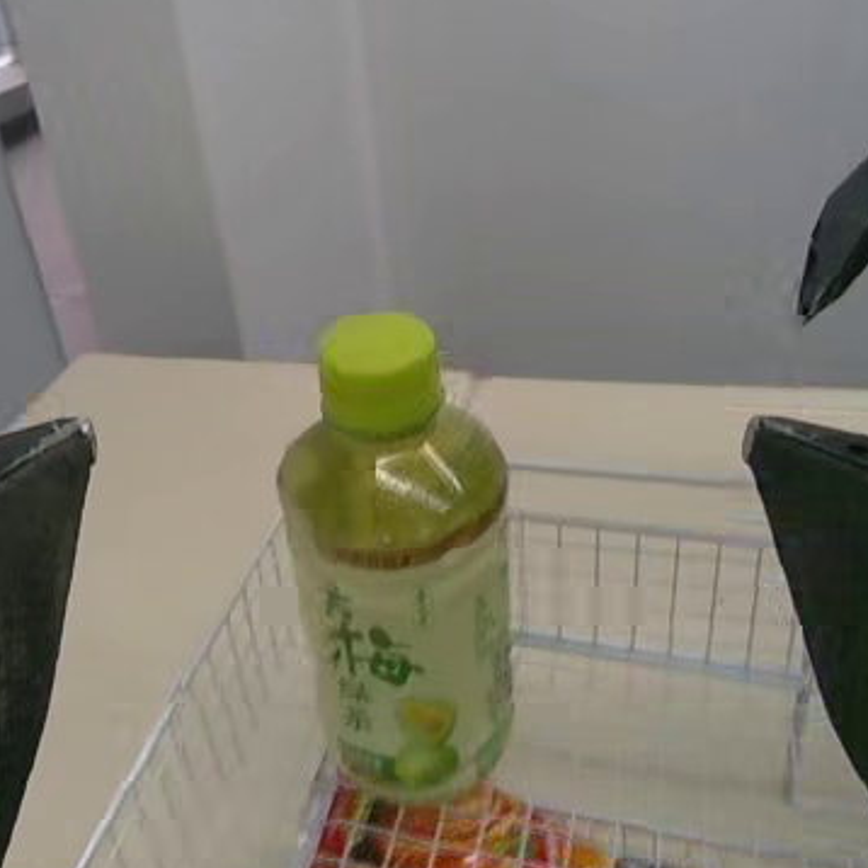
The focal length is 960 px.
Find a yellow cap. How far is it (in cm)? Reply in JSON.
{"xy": [381, 389], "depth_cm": 22.7}
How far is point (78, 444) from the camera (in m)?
0.097
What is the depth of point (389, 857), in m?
0.344
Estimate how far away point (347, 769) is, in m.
0.294
